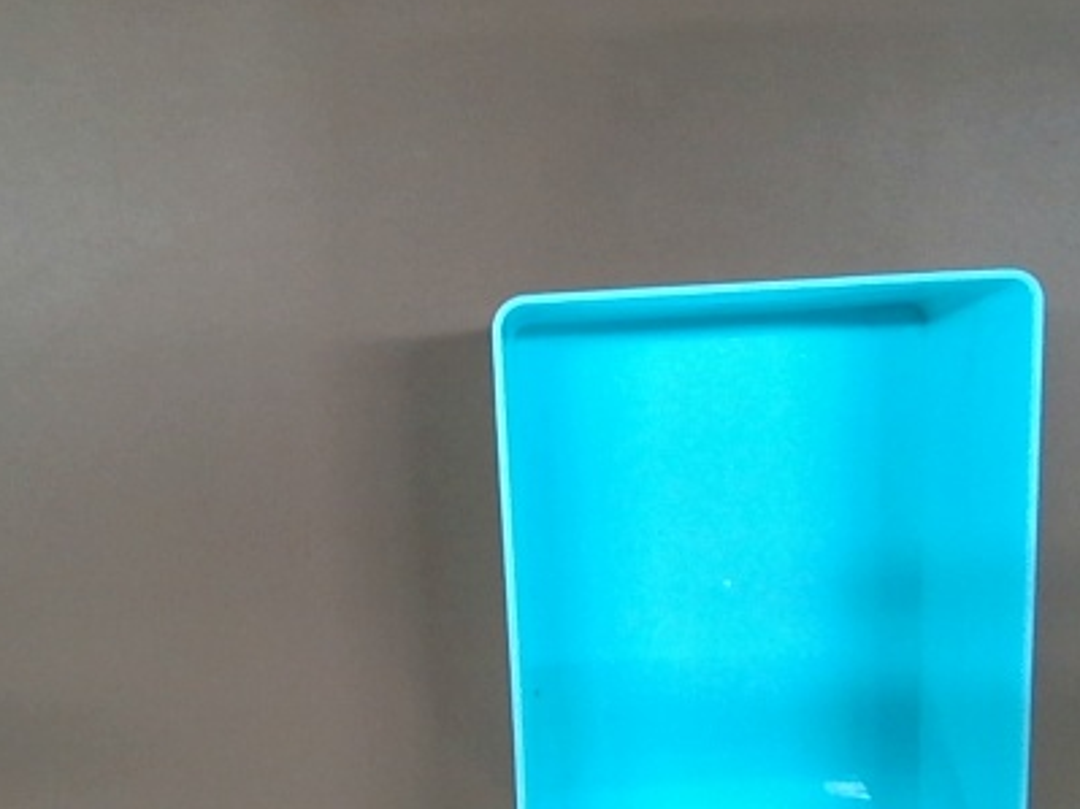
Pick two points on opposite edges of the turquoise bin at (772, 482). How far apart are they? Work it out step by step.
Real size ≈ 26.1 cm
Edge pixels: (509, 629), (1033, 605)
Size in the image = √((1033 − 509)² + (629 − 605)²) = 525 px
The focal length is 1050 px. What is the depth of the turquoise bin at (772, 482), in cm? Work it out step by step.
Distance = focal length × real size / size in the image = 1050 × 26.1 / 525 = 52.2 cm
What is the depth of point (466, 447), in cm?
57.1
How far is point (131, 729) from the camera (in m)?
0.600
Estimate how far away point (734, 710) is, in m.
0.590
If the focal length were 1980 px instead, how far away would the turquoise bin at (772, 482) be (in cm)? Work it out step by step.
Distance = focal length × real size / size in the image = 1980 × 26.1 / 525 = 98.4 cm
